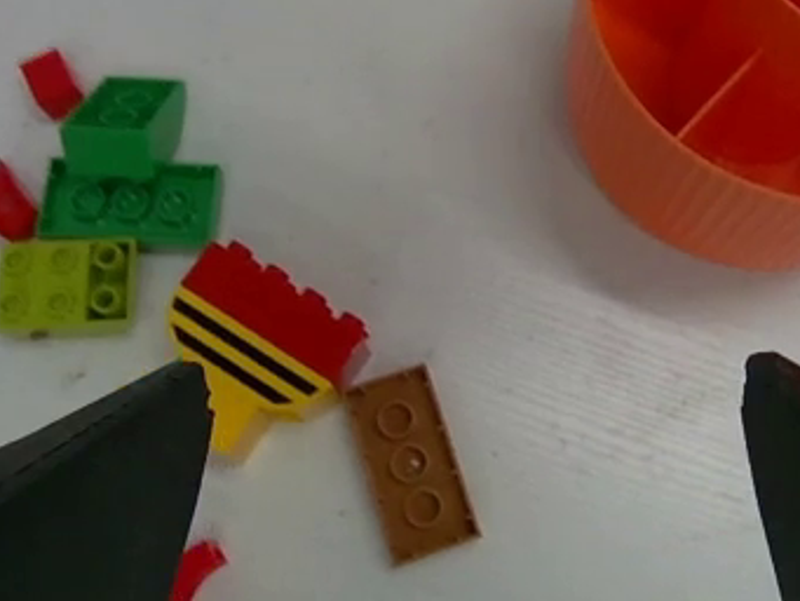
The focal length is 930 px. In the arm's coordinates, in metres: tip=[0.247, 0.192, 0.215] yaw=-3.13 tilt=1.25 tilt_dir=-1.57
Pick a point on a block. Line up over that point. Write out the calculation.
Block: pixel (71, 287)
Where the gripper would land: (470, 510)
Offset right in the image ≈ -0.141 m
Offset up in the image ≈ 0.073 m
Image right, in the arm's axes = (cos(yaw), sin(yaw)) = (cos(-3.13), sin(-3.13)) = (-1.000, -0.012)
Image up, in the arm's axes = (-sin(yaw), cos(yaw)) = (0.012, -1.000)
Move = offset right × image right + offset up × image up = -0.141 × (-1.000, -0.012) + 0.073 × (0.012, -1.000) = (0.142, -0.071) m
Goal = tip + move = (0.247, 0.192) + (0.142, -0.071) = (0.389, 0.121) m
Distance to move = √(0.142² + (-0.071)²) = 0.159 m
Lined up already (within 0.02 m)? 0.159 ≥ 0.02, so no
